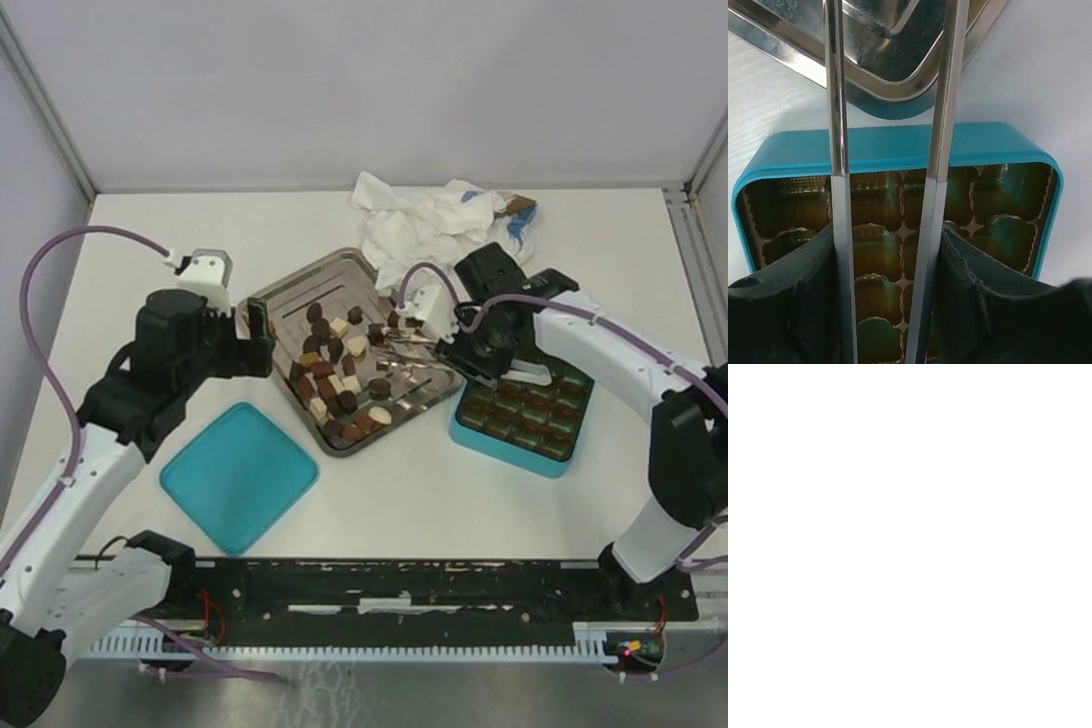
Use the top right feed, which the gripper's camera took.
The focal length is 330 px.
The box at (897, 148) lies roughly 0.05 meters from the fingertips.
